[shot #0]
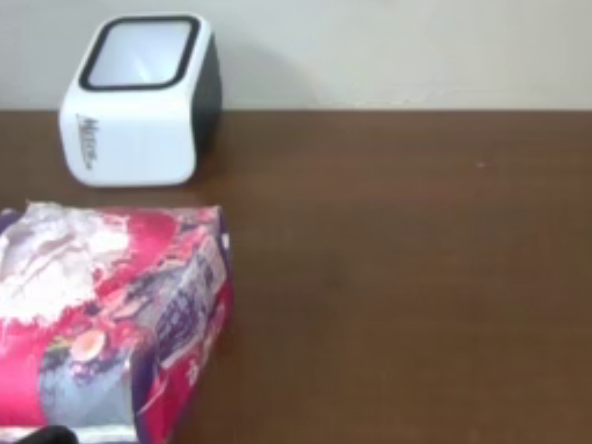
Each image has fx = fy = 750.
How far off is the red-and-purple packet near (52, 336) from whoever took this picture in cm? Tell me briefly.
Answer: Roughly 31.9 centimetres.
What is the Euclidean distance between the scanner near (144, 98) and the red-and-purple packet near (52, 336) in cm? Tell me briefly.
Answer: It's about 24.8 centimetres.
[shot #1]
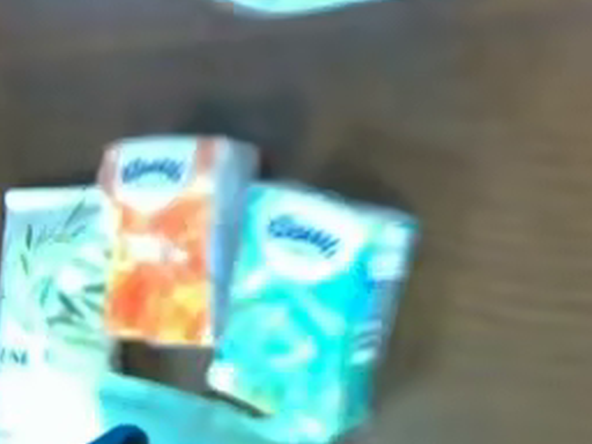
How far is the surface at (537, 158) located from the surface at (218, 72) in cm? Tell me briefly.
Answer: About 13.5 centimetres, straight-line.
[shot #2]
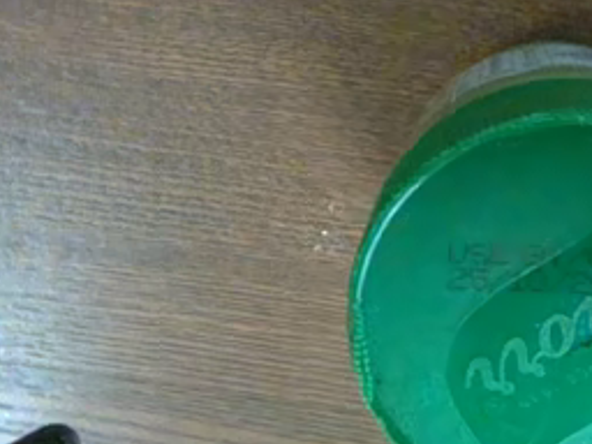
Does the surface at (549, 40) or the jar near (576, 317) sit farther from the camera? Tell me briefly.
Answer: The surface at (549, 40) is farther.
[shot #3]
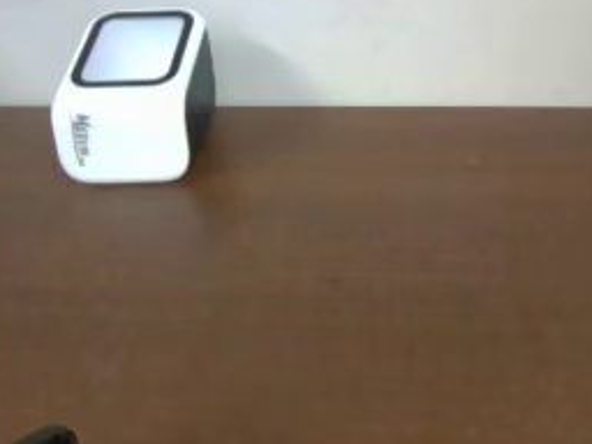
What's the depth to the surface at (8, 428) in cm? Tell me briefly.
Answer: Close to 36.5 centimetres.
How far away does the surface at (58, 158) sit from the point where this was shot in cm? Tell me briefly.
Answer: Its depth is about 55.1 centimetres.
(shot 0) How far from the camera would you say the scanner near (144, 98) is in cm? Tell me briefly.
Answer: That's 53.1 centimetres.
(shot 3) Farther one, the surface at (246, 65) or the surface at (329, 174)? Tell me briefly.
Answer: The surface at (246, 65) is farther.
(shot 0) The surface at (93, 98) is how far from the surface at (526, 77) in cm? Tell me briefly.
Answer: 32.6 centimetres
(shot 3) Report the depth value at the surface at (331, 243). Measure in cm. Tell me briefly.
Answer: The camera is 45.8 centimetres from the surface at (331, 243).
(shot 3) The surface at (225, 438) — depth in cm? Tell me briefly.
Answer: I'd say 33.8 centimetres.
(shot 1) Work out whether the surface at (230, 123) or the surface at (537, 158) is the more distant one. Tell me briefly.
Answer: The surface at (230, 123) lies farther out.
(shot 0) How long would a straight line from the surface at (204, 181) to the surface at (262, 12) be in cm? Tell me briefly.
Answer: I get 15.8 centimetres.
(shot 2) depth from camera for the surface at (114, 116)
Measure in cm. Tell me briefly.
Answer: 20.4 centimetres, roughly.
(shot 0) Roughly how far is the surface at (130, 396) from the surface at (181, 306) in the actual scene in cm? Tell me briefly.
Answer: approx 5.2 centimetres
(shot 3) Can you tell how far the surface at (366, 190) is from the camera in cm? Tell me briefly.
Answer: 50.9 centimetres.
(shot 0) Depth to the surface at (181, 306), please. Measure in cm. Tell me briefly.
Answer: It's about 33.5 centimetres away.
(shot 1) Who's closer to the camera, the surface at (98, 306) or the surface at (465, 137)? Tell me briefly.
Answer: The surface at (465, 137), I think.
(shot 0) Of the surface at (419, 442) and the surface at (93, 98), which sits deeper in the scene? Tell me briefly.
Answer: the surface at (93, 98)
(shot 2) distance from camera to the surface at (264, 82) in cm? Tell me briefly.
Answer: Its depth is about 19.0 centimetres.
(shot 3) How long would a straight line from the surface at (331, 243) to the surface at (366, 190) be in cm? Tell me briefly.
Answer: Close to 6.7 centimetres.
